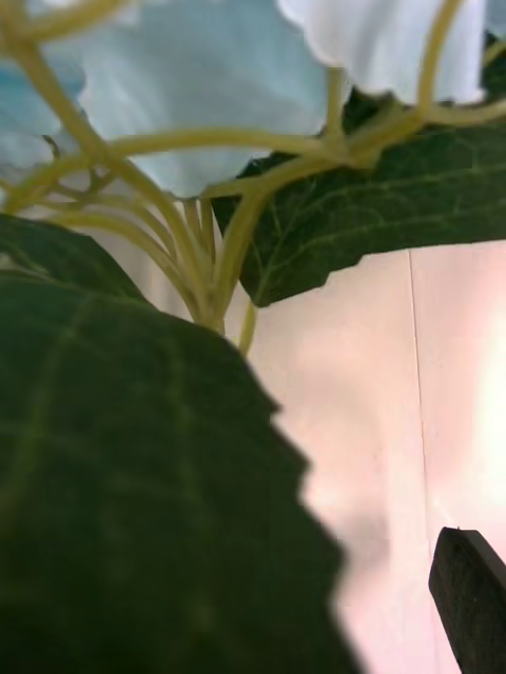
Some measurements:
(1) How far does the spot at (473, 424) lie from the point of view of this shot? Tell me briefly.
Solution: It's about 0.119 m away.
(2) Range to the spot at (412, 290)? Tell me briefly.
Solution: 0.109 m.
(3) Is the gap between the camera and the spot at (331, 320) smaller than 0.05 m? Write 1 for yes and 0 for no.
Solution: 0
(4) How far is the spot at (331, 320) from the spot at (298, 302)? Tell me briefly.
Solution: roughly 0.010 m
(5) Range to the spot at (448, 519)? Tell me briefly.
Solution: Maybe 0.123 m.
